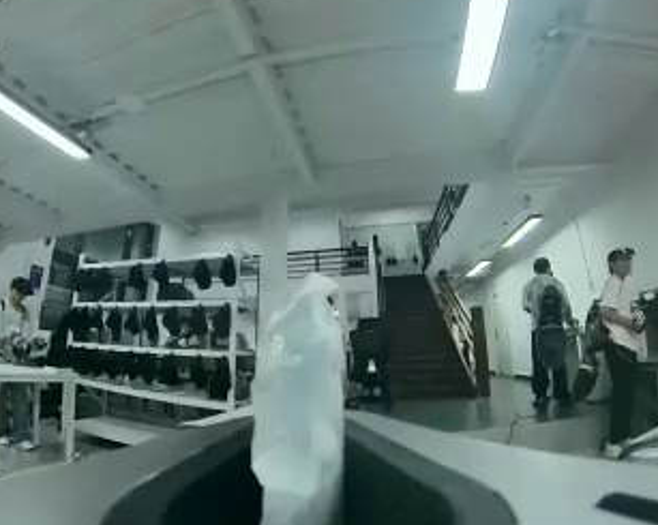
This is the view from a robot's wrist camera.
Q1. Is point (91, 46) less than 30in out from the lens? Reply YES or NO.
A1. NO

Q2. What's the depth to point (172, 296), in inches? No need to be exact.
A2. 102in

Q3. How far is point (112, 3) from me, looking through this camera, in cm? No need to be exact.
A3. 125cm

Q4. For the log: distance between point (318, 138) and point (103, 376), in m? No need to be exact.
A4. 2.93m

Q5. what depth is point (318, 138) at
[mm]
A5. 2704mm

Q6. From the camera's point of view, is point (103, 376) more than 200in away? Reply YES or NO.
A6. NO

